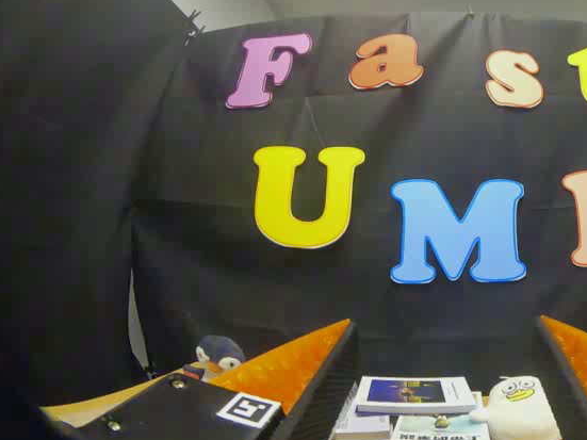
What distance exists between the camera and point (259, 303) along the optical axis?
1.034 metres

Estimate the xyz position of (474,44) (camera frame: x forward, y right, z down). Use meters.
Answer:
(0.902, 0.544, -0.675)

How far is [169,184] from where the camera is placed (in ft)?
3.957

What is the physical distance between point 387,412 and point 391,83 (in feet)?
3.362

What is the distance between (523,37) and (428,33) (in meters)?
0.337

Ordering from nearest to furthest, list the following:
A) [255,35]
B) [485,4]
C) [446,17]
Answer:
[446,17] → [255,35] → [485,4]

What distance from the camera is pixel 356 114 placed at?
1017 mm

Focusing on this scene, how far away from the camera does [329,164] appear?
101.7cm

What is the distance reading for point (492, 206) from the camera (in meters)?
0.817

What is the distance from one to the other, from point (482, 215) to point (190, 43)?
1417 mm

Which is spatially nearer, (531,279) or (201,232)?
(531,279)

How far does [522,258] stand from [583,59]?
809 mm

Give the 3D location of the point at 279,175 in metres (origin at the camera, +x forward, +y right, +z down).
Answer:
(1.068, -0.046, -0.151)

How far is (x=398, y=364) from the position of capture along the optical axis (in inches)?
34.08

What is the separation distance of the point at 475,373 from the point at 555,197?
61.5 cm

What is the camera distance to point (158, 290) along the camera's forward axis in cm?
117.8

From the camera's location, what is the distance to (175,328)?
3.737ft

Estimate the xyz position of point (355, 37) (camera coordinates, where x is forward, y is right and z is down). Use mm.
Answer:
(1074, 161, -728)

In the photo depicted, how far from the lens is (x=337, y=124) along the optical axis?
1.037m

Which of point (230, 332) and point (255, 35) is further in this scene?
point (255, 35)

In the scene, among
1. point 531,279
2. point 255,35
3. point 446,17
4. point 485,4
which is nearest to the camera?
point 531,279

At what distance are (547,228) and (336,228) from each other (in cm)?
58.9
